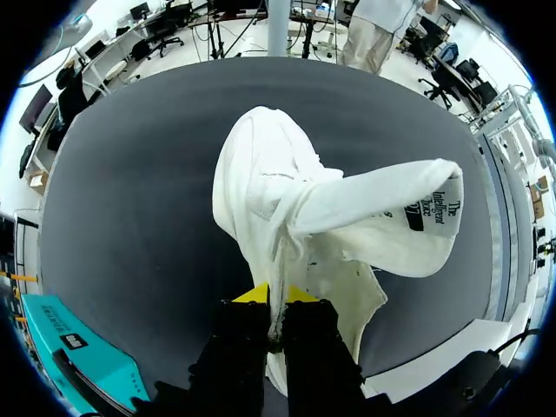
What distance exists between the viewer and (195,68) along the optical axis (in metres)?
0.324

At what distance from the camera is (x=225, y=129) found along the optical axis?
0.886 ft

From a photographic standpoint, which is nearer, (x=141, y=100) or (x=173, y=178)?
(x=173, y=178)

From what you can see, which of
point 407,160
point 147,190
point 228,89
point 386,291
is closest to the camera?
point 386,291

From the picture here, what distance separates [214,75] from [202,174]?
0.266 meters

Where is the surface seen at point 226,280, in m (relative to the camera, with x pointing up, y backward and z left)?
(-0.085, -0.216, 0.063)

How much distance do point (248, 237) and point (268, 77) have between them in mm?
353

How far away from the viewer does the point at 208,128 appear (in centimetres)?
27.1

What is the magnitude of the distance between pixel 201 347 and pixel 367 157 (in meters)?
0.384

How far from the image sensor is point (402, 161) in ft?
0.882

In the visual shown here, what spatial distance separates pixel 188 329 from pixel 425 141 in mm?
573

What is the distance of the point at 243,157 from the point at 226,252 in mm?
141

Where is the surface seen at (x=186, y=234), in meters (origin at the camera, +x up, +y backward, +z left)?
(-0.029, -0.229, 0.123)

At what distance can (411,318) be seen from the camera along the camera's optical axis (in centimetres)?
20.1

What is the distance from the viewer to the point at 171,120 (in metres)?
0.278

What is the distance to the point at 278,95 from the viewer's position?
293 mm

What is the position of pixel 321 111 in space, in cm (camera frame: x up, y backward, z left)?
(18.1, -28.6, -8.0)

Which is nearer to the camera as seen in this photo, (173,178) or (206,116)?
(173,178)

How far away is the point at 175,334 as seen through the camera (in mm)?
192

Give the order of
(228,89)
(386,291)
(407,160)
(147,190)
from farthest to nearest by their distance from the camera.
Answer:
1. (228,89)
2. (407,160)
3. (147,190)
4. (386,291)

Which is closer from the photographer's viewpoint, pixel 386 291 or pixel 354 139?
pixel 386 291

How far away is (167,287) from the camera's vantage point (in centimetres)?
20.9

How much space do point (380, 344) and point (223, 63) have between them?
648 mm
